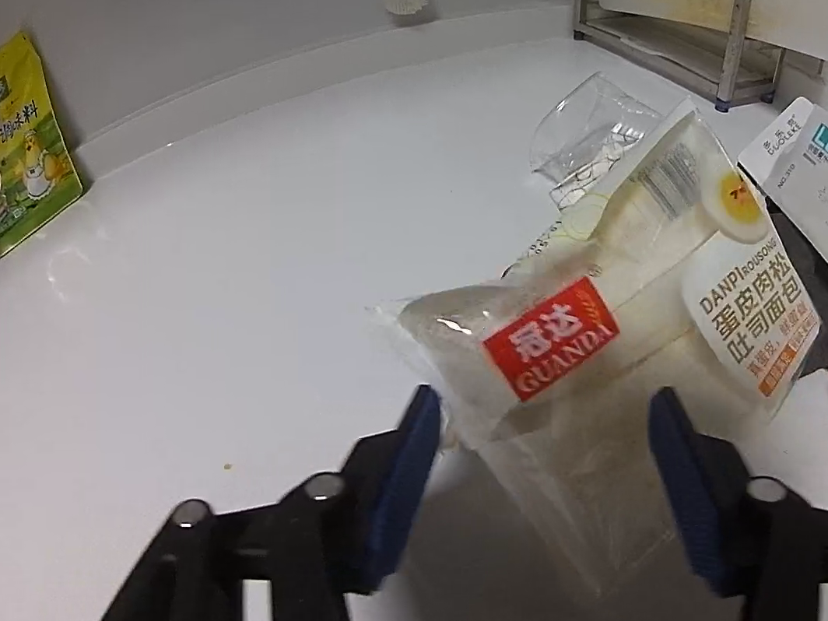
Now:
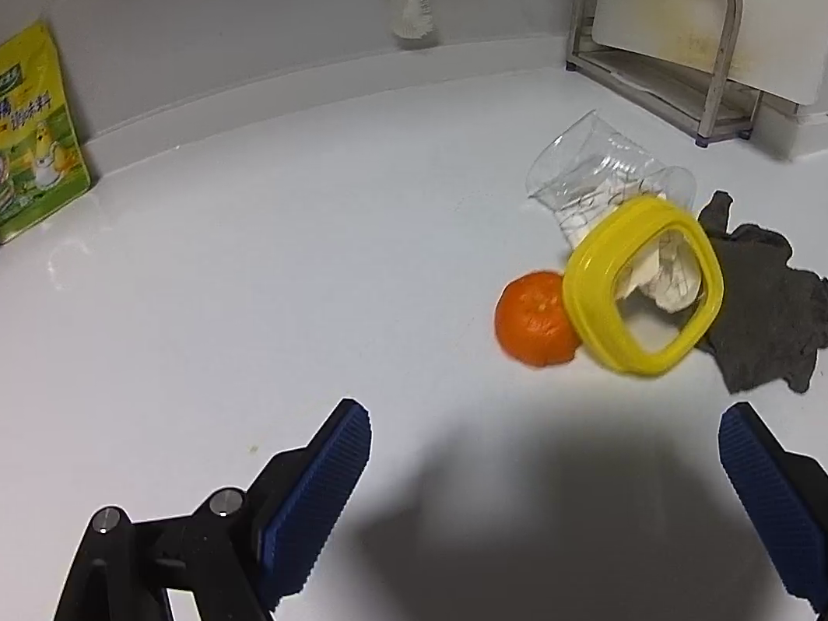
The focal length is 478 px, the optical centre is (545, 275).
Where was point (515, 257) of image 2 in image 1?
[517, 238]
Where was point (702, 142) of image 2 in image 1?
[722, 106]
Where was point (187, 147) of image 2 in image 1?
[180, 143]
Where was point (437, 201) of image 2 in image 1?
[433, 180]
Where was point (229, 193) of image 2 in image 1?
[218, 187]
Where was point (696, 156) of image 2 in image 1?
[716, 120]
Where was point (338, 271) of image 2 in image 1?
[324, 263]
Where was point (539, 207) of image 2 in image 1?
[545, 182]
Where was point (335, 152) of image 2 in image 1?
[327, 136]
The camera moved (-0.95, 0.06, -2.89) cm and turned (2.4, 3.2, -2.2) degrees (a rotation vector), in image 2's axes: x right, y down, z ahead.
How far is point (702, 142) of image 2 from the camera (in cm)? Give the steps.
Match in image 1: (722, 106)
Lens distortion: too large to triangulate
Depth: about 40.4 cm
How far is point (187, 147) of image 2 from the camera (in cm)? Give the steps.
Match in image 1: (180, 143)
Lens distortion: too large to triangulate
Depth: about 33.8 cm
